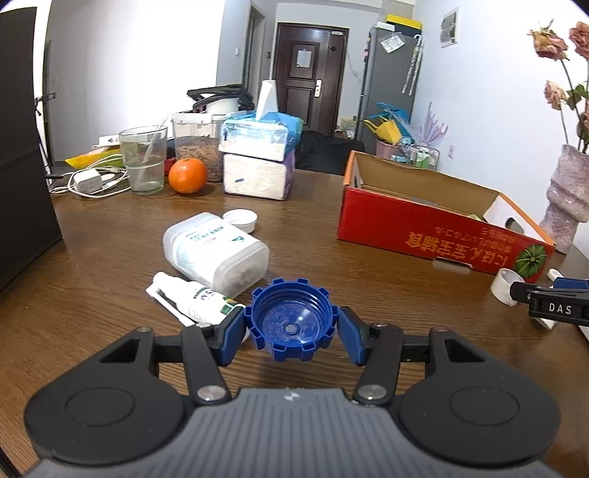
Prompt: In this image, is the point at column 511, row 159 over 200 centimeters away from the camera? True or false?
Response: False.

Prompt: Distance of the point at column 285, row 29 from the lens in cm? Round it. Just the number.
Response: 347

Prompt: Depth ordering question: the point at column 189, row 263 in front of the point at column 216, row 331 relative to the camera? True or false?
Response: False.

Prompt: please estimate depth for the point at column 426, row 91
I need it in cm. Round it. Just the number.
Response: 205

Prompt: camera to the point at column 177, row 172 distance pls
I need it in cm. Round it. Just the number.
Response: 39

Prompt: Find the real distance, not the image one, between the point at column 216, row 331 and the point at column 189, row 263. I need it in cm. Round it. Just the number.
Response: 13

Prompt: In this picture, how far from the camera is the point at column 505, row 251 in cm? Round it. Just the number.
Response: 28

